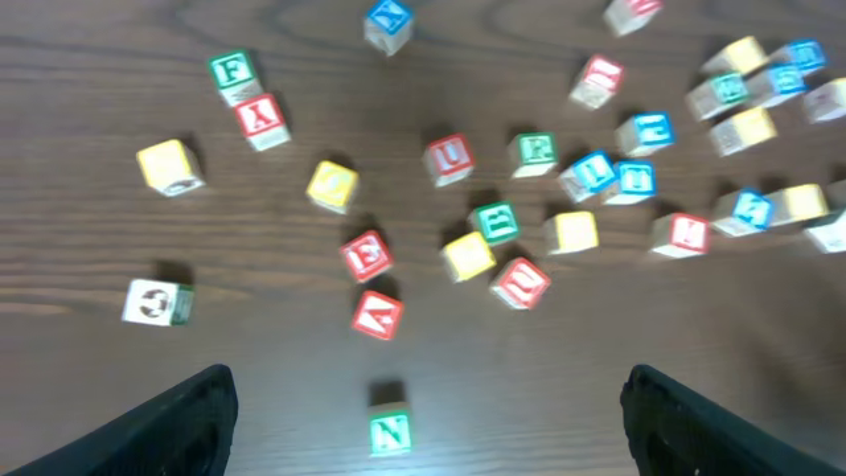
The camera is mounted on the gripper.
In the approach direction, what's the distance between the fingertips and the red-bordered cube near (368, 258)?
The forward distance from the fingertips along the tool axis to the red-bordered cube near (368, 258) is 21.6 cm.
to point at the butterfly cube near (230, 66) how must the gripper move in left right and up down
The end effector points straight at the butterfly cube near (230, 66) after shifting 15.5 cm to the left and 4.5 cm up.
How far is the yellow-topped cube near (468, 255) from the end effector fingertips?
Distance from the fingertips to the yellow-topped cube near (468, 255): 24.3 cm.
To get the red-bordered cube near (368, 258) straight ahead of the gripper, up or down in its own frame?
In the tool frame, pointing straight at the red-bordered cube near (368, 258) requires the gripper to move down.
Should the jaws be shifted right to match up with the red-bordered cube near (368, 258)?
Nope
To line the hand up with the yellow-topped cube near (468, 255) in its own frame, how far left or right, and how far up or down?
The in-plane displacement from the gripper axis to the yellow-topped cube near (468, 255) amounts to 3.3 cm to the right and 8.8 cm down.
